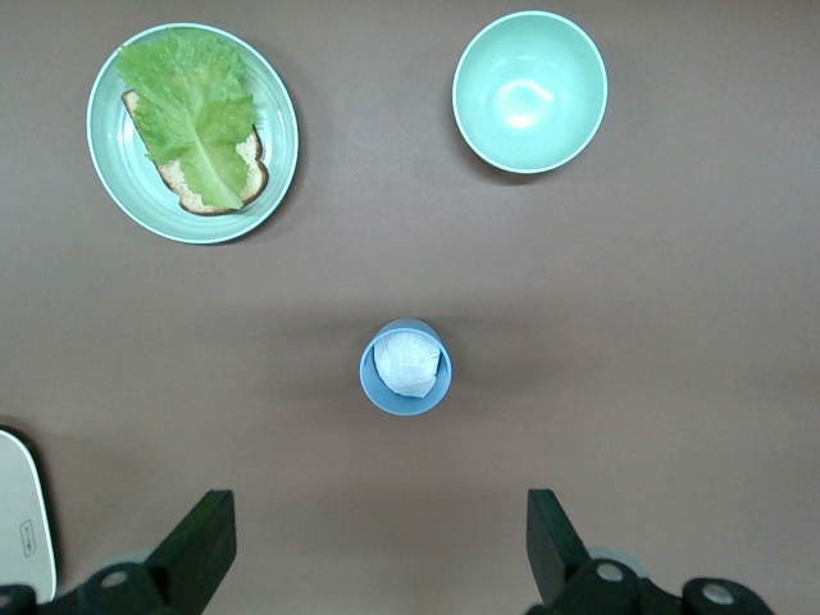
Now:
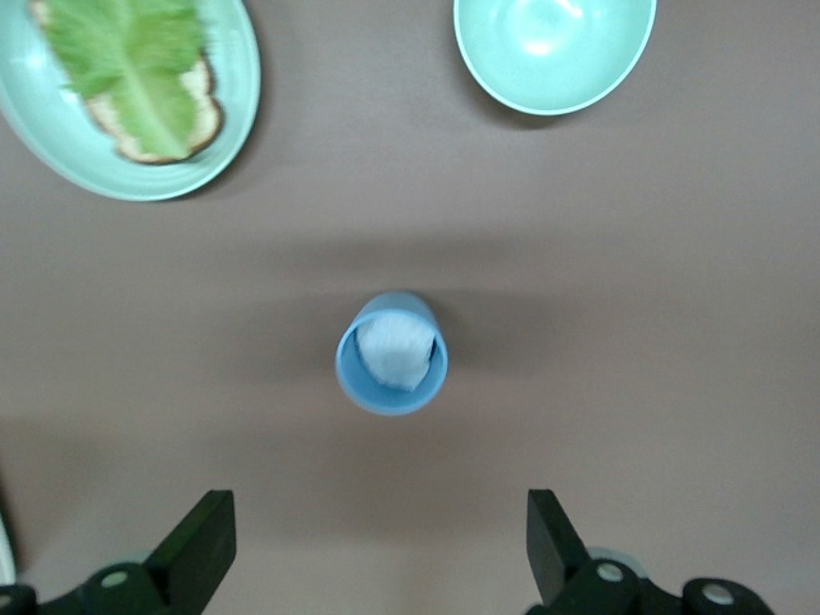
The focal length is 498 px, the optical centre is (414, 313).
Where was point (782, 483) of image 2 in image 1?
[753, 490]
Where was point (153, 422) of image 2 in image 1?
[192, 437]
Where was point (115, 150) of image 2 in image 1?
[179, 204]
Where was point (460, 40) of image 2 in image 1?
[457, 116]
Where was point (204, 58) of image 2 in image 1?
[255, 132]
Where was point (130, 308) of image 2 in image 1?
[179, 335]
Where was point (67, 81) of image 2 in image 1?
[146, 151]
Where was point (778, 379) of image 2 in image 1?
[739, 393]
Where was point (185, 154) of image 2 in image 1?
[239, 205]
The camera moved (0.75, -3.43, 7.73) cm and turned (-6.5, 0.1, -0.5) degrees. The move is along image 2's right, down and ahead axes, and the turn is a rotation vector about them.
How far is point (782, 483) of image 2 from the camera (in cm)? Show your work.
Same point in image 1: (753, 490)
Lens distortion: small
With the camera's turn undone = (753, 490) rotated by (6.5, -0.1, 0.5) degrees = (739, 431)
Parallax in y = 431 - 483 = -52 px
Pixels from centre = 431 - 313 = 118 px
Depth = (focal length * move down - pixels from centre * move ahead) / parallax = (498 * (-3.43) - 118 * 7.73) / (-52) = (-1708.14 - 912.14) / (-52) = -2620.28 / (-52) = 50.4 cm
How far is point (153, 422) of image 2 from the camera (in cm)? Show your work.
Same point in image 1: (192, 437)
Lens distortion: small
With the camera's turn undone = (192, 437) rotated by (6.5, -0.1, 0.5) degrees = (195, 377)
Parallax in y = 377 - 422 = -45 px
Pixels from centre = 377 - 313 = 64 px
Depth = (focal length * move down - pixels from centre * move ahead) / parallax = (498 * (-3.43) - 64 * 7.73) / (-45) = (-1708.14 - 494.72) / (-45) = -2202.86 / (-45) = 49.0 cm
